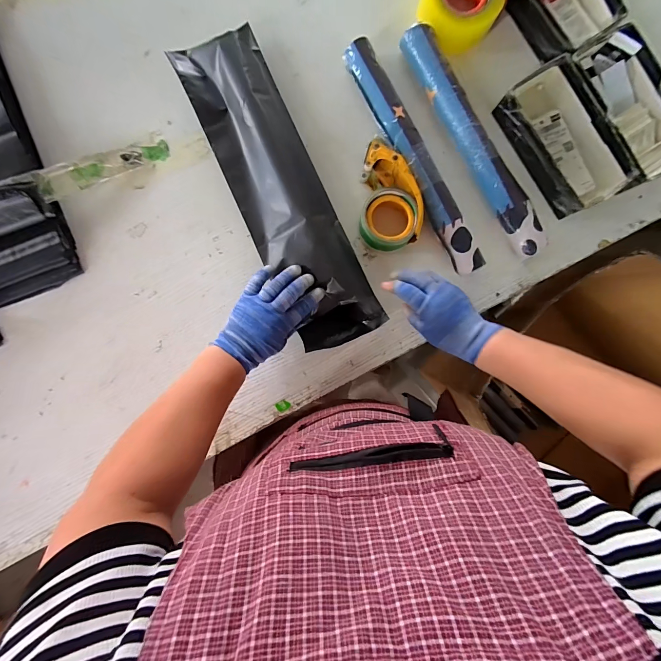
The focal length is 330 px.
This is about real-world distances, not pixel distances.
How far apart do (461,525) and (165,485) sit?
263 millimetres

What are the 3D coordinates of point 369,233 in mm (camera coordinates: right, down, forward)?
(57, -144, 489)

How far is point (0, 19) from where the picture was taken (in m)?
0.469

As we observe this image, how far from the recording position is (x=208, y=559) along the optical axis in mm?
206

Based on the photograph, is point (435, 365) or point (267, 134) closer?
point (267, 134)

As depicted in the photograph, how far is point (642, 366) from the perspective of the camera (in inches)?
39.53

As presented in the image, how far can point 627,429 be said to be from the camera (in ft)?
1.020

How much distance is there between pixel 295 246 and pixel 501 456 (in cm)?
36.6

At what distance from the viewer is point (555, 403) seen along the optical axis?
1.222 feet

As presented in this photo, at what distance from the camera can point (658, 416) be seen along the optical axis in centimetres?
28.8

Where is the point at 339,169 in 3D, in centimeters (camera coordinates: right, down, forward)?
(1.4, -25.1, 51.9)

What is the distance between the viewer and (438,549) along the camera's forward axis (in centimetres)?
20.5

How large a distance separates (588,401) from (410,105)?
48.6 cm

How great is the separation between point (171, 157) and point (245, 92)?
150mm

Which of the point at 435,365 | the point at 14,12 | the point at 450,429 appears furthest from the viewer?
the point at 435,365

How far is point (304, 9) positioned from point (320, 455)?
2.113 ft

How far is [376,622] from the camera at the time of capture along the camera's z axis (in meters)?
0.177

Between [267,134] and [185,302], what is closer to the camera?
[267,134]

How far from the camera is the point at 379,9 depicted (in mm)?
528

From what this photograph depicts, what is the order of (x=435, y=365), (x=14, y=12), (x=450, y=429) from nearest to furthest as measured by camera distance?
1. (x=450, y=429)
2. (x=14, y=12)
3. (x=435, y=365)

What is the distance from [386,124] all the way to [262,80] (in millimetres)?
188

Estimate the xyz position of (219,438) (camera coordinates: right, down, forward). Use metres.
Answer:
(-0.177, 0.171, 0.526)
